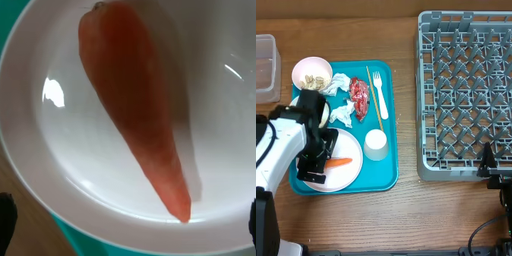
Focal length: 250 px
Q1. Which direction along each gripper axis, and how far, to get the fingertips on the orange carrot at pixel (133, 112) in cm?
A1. The fingertips need to go 0.1 centimeters right, 2.5 centimeters up and 3.4 centimeters forward.

